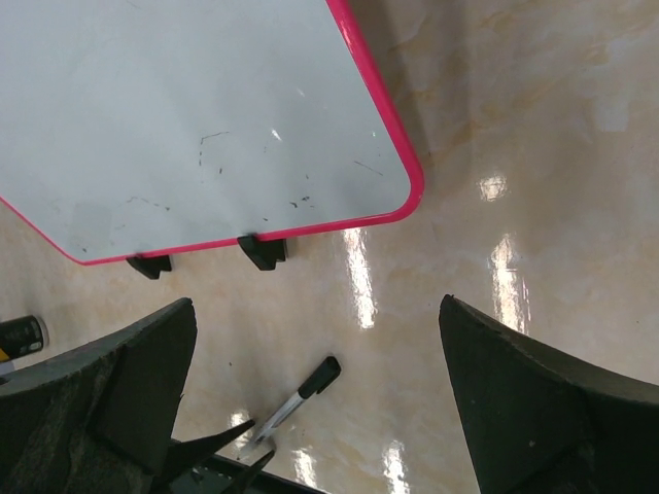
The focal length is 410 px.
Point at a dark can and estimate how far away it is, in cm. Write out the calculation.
Location: (24, 334)
Opposite edges: (17, 319), (25, 354)
Apparent span = sqrt((25 - 17)**2 + (354 - 319)**2) = 36 px
Real span ~ 5.2 cm
Distance = focal length * real span / apparent span = 410 * 5.2 / 36 = 59.2 cm
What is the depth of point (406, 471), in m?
0.270
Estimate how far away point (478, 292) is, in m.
0.219
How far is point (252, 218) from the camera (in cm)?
24.9
